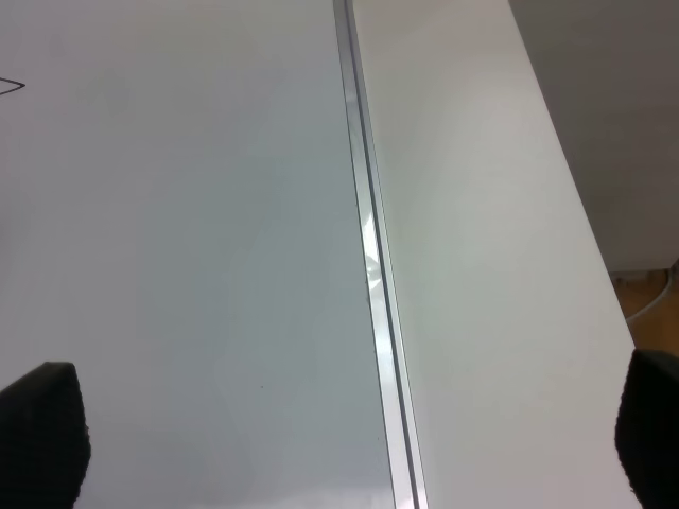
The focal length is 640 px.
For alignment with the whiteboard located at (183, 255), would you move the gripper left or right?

Left

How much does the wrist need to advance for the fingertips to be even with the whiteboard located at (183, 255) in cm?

30.9 cm

